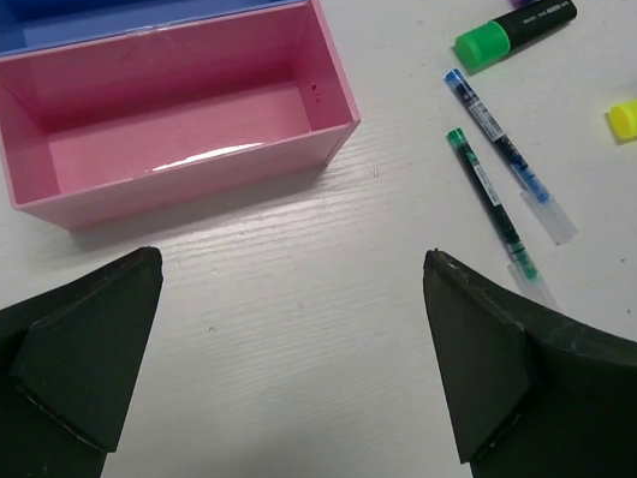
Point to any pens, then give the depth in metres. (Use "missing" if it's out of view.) [498, 143], 0.33 m
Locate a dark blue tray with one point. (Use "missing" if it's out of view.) [4, 35]
